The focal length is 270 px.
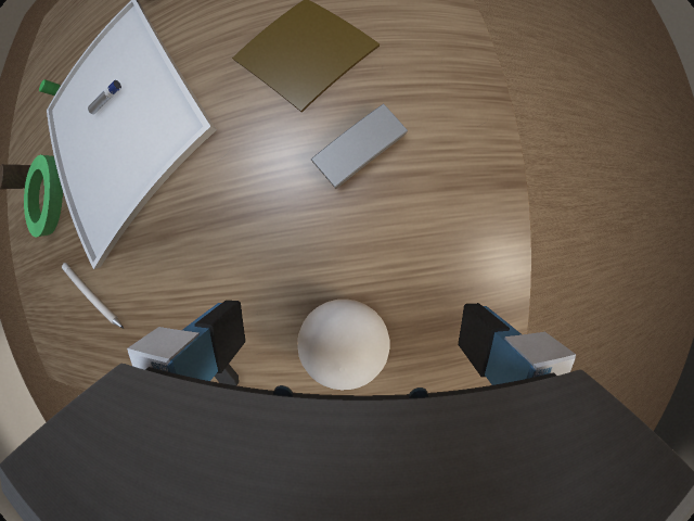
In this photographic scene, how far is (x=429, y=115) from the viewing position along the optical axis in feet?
0.617

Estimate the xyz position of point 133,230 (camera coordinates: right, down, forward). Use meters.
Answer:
(-0.215, -0.030, 0.208)

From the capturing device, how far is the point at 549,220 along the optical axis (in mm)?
964

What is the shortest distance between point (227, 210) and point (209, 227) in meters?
0.023

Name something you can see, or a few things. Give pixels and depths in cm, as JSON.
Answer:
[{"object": "battery", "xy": [104, 97], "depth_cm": 16.7}, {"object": "ball", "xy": [343, 344], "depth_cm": 15.5}, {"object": "plug", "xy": [228, 376], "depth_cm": 21.9}, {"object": "block", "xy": [359, 145], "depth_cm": 17.9}, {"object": "tile", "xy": [305, 52], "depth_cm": 17.5}, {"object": "tray", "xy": [121, 129], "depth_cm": 18.6}]

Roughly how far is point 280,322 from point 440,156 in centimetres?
19.2

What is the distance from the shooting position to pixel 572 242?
0.978 m

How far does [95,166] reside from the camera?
0.192m

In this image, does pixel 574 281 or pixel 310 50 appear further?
pixel 574 281

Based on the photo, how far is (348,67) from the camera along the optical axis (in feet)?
0.583

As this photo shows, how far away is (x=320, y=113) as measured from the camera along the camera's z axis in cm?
18.9

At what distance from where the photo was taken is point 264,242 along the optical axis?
208mm

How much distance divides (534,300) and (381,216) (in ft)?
3.959

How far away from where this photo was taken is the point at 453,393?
0.207ft

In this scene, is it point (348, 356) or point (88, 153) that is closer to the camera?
point (348, 356)

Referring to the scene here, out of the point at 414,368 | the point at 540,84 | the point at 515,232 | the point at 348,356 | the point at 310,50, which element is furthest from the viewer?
the point at 540,84

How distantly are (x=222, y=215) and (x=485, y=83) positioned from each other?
259 mm

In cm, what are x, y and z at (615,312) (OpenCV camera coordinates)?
(168.2, 32.3, 104.3)
